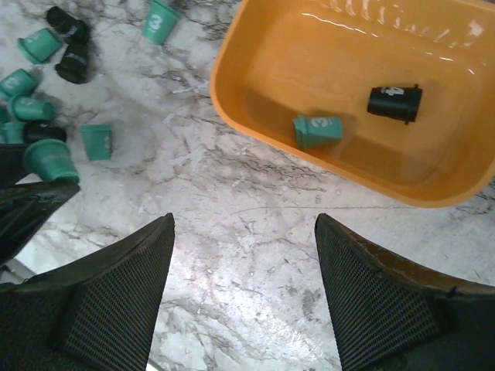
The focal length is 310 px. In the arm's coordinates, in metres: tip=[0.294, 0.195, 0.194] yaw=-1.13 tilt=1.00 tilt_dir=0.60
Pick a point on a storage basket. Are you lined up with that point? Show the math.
Storage basket: pixel (224, 93)
Where the gripper would land if it went straight down: (284, 220)
Gap right in the picture ≈ -0.049 m
Gap up in the picture ≈ 0.123 m
Picture right, in the arm's axes = (cos(yaw), sin(yaw)) = (cos(-1.13), sin(-1.13)) = (0.427, -0.904)
Picture up, in the arm's axes = (-sin(yaw), cos(yaw)) = (0.904, 0.427)
Move = gap right × picture right + gap up × picture up = -0.049 × (0.427, -0.904) + 0.123 × (0.904, 0.427) = (0.090, 0.097) m
Goal = tip + move = (0.294, 0.195) + (0.090, 0.097) = (0.384, 0.292) m
Length of the move = √(0.090² + 0.097²) = 0.132 m
Lined up (within 0.02 m)? 0.132 ≥ 0.02, so no
